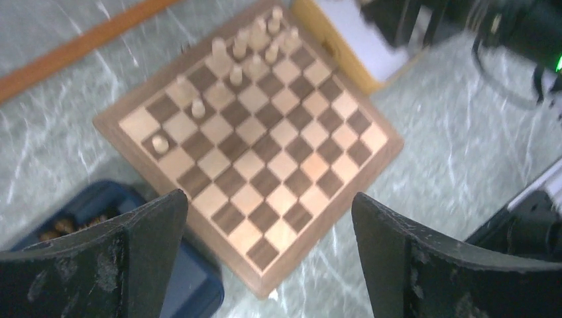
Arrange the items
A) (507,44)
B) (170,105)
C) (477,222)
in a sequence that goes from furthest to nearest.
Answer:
(477,222) > (170,105) > (507,44)

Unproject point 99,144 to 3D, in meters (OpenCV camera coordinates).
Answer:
(-0.217, -0.020, 0.341)

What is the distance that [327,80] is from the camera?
1.296 feet

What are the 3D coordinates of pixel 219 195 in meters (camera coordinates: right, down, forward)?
(-0.072, 0.041, 0.340)

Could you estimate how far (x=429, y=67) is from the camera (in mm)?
472

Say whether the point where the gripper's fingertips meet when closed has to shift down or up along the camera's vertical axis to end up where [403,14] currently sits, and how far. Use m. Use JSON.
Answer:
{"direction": "up", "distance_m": 0.158}

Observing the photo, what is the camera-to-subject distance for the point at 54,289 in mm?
61

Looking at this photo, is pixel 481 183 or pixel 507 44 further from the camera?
pixel 481 183

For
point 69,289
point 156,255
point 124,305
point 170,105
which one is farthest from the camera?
point 170,105

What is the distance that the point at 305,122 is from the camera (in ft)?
1.242

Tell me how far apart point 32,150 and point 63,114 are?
5.2 centimetres

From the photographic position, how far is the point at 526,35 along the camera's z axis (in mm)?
217

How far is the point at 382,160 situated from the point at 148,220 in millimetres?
351

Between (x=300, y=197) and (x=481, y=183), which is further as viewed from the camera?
(x=481, y=183)

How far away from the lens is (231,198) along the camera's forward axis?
1.125 feet

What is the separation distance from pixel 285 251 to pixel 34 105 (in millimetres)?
344

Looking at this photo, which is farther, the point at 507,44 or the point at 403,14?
the point at 403,14

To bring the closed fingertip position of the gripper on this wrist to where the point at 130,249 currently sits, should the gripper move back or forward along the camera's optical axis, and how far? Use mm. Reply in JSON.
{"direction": "back", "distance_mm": 57}

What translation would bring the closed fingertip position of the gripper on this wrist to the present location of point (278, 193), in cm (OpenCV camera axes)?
(0.3, 2.4, 20.8)

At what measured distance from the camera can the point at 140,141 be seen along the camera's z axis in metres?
0.329

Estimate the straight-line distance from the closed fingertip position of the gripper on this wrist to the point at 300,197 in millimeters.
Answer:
218

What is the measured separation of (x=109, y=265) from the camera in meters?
0.081

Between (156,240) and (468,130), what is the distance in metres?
0.519

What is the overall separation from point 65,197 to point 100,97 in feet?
0.412

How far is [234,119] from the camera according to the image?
1.171ft

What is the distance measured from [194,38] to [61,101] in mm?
180

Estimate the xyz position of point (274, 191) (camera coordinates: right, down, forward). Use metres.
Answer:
(-0.008, 0.038, 0.356)
